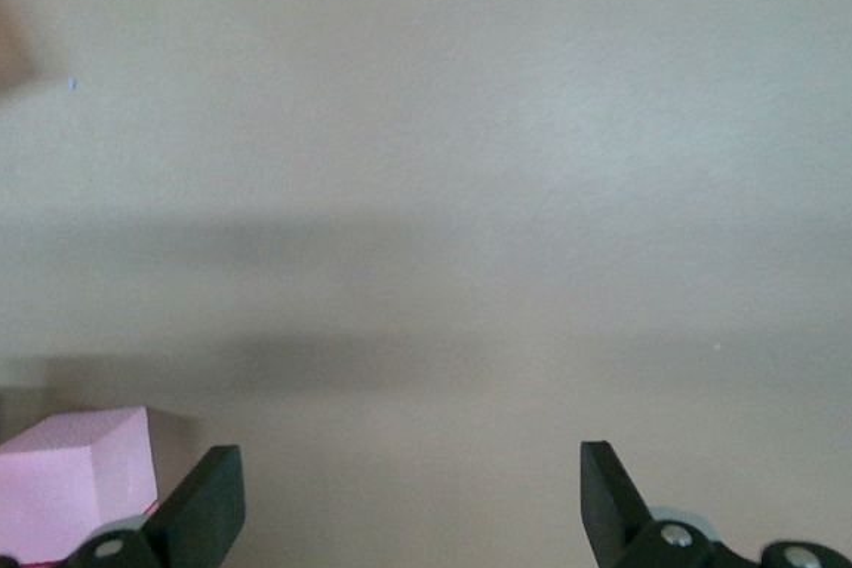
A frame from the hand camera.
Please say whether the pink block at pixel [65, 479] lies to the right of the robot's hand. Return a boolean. false
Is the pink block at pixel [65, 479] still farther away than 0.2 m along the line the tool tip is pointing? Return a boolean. false
